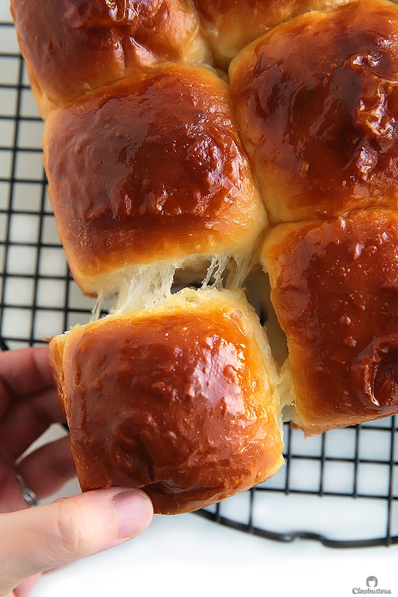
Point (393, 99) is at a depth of 219 millimetres.
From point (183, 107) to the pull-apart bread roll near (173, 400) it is 93 millimetres.
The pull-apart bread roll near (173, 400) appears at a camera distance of 217 millimetres.
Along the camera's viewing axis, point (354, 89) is 219 millimetres out.
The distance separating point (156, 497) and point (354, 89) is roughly 143 millimetres.
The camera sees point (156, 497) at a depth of 234 millimetres.
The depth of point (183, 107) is 229 millimetres.
